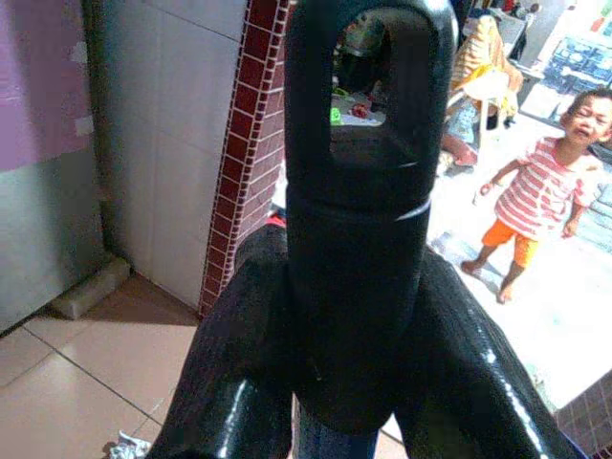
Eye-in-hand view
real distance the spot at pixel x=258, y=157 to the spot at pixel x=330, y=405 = 76.2 cm
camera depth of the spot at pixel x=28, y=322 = 96.7 cm
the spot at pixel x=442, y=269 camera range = 7.4 cm
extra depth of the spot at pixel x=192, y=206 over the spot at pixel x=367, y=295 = 88.5 cm
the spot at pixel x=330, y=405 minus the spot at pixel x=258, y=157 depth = -73.5 cm
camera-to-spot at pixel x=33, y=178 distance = 75.9 cm
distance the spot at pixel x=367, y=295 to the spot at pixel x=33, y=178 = 88.9 cm
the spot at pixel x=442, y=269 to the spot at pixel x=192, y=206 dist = 92.3 cm
